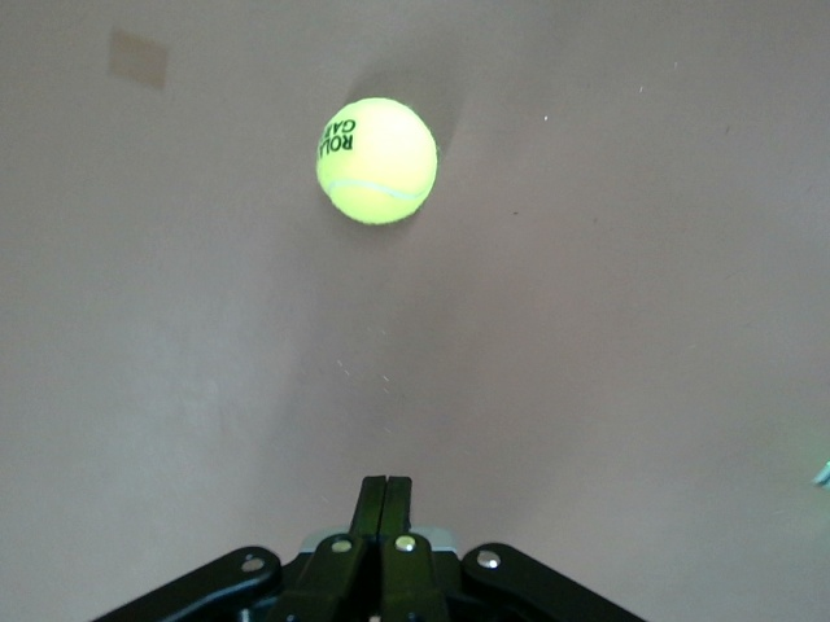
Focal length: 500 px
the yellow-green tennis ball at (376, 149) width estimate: 6.5 centimetres
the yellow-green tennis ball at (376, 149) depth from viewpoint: 25.7 centimetres
